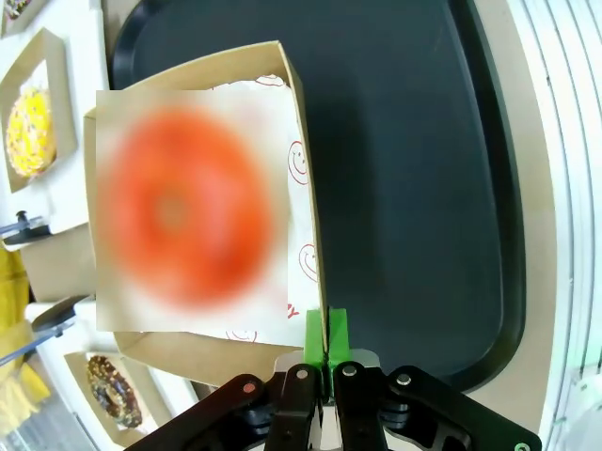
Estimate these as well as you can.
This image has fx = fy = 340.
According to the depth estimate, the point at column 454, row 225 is 7.8 inches from the camera.
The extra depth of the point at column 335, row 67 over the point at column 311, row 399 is 4.0 inches.
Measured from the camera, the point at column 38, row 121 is 9.5 inches away.
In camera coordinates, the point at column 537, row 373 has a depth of 8.1 inches.
